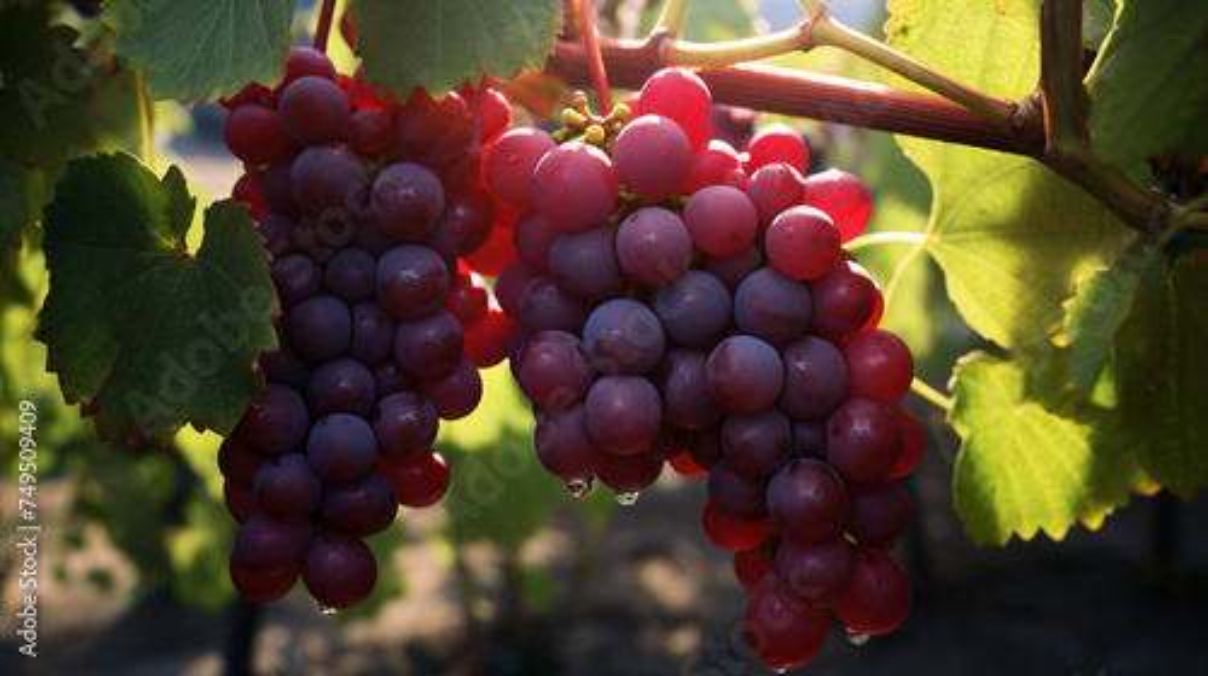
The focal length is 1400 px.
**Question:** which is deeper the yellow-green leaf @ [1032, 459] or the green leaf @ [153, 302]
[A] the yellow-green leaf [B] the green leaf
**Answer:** A

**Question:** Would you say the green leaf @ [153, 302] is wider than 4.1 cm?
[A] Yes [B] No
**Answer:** A

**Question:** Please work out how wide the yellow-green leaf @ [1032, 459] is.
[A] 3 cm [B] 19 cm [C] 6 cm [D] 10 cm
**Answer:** C

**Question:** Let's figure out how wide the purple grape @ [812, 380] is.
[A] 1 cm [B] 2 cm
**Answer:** B

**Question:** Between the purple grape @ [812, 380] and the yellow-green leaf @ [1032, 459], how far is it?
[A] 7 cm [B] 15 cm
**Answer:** B

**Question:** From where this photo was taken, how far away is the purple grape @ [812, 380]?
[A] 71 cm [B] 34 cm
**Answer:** B

